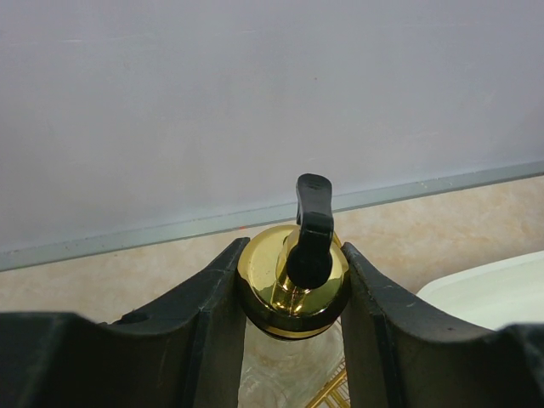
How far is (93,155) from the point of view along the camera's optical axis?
0.36 meters

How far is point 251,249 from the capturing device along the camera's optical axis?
119 millimetres

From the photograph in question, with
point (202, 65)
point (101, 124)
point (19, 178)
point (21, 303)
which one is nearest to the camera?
point (202, 65)

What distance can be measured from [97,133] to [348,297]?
1.005 feet

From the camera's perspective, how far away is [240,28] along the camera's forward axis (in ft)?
0.95

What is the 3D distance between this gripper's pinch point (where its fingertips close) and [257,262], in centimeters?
3.7

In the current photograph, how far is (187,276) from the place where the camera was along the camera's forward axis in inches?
16.73

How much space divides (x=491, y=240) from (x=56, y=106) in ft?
1.73

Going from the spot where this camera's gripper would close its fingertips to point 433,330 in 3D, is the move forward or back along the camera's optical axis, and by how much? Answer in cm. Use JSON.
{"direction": "back", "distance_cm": 8.5}

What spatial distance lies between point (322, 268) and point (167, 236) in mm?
385

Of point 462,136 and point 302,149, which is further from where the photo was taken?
point 462,136

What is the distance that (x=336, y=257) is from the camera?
11.4 cm

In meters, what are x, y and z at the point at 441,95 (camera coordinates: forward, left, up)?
(0.413, -0.196, 0.125)

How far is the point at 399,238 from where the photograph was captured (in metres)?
0.48

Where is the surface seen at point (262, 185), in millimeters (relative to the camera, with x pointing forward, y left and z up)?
(464, 11, 23)

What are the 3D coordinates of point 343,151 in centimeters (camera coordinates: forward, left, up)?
(45.0, -8.9, 6.5)

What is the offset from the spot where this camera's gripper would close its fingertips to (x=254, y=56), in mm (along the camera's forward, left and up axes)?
(166, 23, 146)

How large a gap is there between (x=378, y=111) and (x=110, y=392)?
412 mm

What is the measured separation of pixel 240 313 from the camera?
0.11 m

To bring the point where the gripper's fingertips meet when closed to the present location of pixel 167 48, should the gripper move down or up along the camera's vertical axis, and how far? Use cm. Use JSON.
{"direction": "up", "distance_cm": 14.1}

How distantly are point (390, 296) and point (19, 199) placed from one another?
0.40 metres

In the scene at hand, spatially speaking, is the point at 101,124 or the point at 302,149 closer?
the point at 101,124

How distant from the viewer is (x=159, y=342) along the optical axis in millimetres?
48

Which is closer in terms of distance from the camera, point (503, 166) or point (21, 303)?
point (21, 303)

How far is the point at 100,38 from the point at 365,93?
249 millimetres

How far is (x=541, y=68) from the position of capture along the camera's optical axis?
0.42 meters

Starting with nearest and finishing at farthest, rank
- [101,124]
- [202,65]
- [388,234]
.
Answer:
1. [202,65]
2. [101,124]
3. [388,234]
